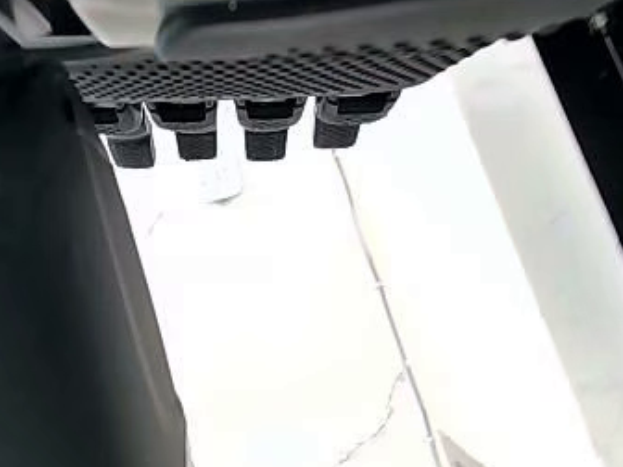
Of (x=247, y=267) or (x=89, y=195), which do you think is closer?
(x=89, y=195)

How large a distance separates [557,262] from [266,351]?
22.50 inches

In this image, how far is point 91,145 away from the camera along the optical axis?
0.062 metres

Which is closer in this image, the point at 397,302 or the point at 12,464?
the point at 12,464

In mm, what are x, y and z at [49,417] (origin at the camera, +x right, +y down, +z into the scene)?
(-25, 18, 50)

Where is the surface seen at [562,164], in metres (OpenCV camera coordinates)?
(0.110, -0.031, 0.272)

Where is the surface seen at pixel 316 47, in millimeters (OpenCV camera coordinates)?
(0, -22, 67)

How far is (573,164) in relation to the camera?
0.890ft

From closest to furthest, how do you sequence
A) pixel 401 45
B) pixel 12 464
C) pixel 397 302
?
1. pixel 12 464
2. pixel 401 45
3. pixel 397 302

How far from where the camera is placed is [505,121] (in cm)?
27.8

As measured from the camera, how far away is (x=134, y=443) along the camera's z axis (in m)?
0.059

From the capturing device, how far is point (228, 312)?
0.806 m

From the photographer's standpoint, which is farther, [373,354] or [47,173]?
[373,354]

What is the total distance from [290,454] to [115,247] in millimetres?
751

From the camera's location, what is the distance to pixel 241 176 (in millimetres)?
830

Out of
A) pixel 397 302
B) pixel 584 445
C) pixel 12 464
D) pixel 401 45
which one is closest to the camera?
pixel 12 464

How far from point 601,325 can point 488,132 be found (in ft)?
0.320

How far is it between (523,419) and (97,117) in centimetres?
31.1

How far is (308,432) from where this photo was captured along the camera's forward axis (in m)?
0.756

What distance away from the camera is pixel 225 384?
0.782 meters

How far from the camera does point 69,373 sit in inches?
2.03

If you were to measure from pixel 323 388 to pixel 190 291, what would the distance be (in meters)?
0.239

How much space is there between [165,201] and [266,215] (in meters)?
0.161
